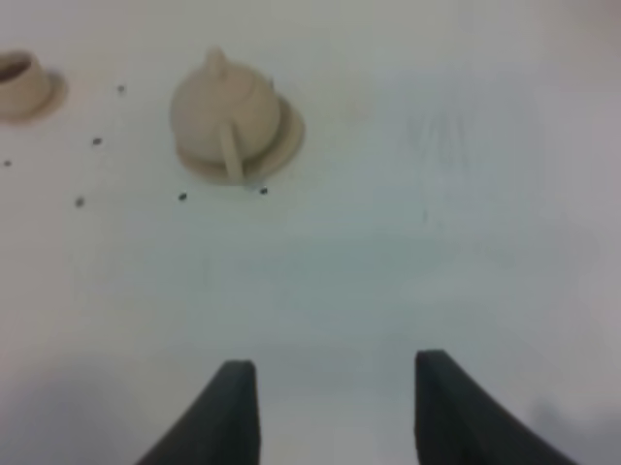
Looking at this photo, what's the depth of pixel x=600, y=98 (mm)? 480 mm.
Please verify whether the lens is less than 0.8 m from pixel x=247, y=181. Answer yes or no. Yes.
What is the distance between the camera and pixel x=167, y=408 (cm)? 38.5 cm.
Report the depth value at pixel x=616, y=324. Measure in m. 0.369 m.
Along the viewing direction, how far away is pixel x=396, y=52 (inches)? 21.7 in.
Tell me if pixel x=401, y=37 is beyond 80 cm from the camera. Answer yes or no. No.
